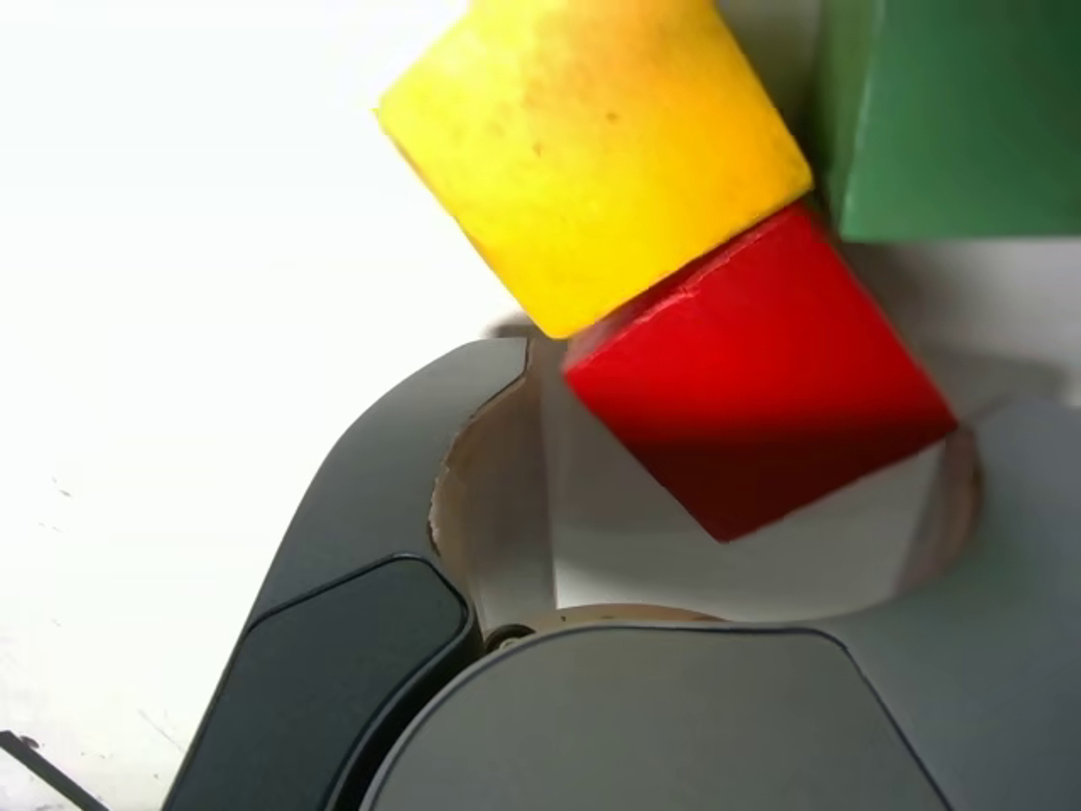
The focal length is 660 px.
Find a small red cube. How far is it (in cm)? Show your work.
Pixel: (750, 394)
Edge pixels: (646, 467), (879, 307)
Apparent size = sqrt((879 - 646)**2 + (467 - 307)**2) = 283 px
Real size ~ 4.1 cm
Depth = focal length * real size / apparent size = 660 * 4.1 / 283 = 9.6 cm
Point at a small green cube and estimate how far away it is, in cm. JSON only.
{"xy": [956, 115], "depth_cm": 7.0}
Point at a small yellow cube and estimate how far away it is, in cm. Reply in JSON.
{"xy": [595, 149], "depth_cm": 8.4}
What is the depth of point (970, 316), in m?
0.118
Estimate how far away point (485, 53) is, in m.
0.080
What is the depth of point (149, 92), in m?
0.130
